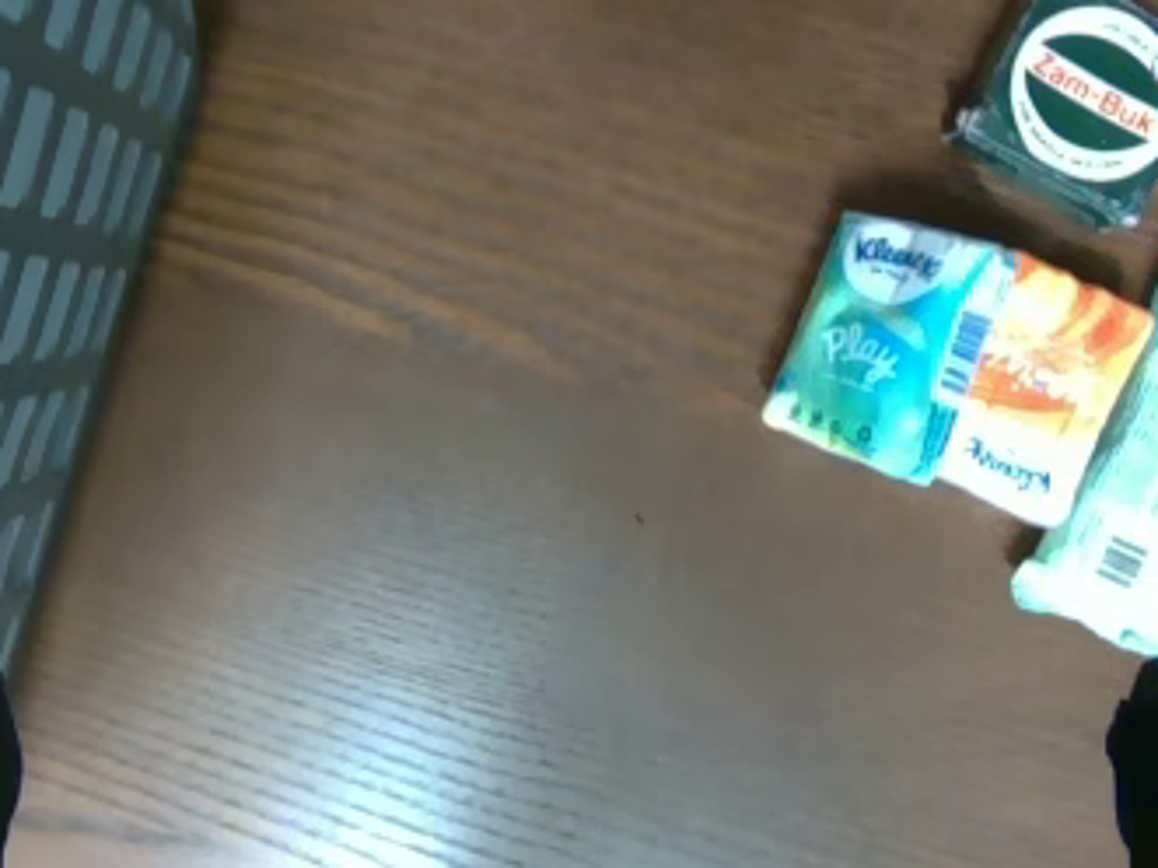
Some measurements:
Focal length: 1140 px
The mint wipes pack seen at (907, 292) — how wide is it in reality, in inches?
2.1 inches
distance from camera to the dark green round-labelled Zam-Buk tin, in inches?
14.2 inches
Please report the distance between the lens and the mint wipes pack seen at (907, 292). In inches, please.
13.5 inches
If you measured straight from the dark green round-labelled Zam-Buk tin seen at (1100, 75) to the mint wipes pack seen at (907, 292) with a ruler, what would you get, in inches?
3.9 inches
